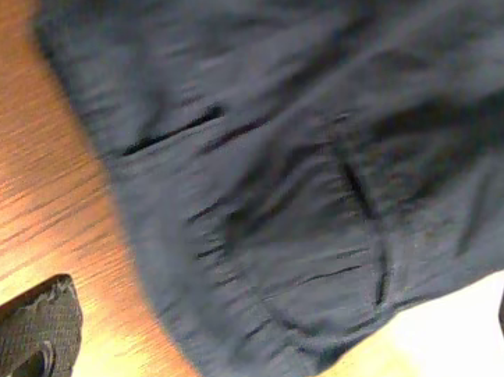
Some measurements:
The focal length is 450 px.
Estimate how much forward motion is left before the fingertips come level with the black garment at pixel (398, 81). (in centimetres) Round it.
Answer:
That'd be 14 cm.
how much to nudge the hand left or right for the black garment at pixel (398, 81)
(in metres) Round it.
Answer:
Around 0.05 m to the right.
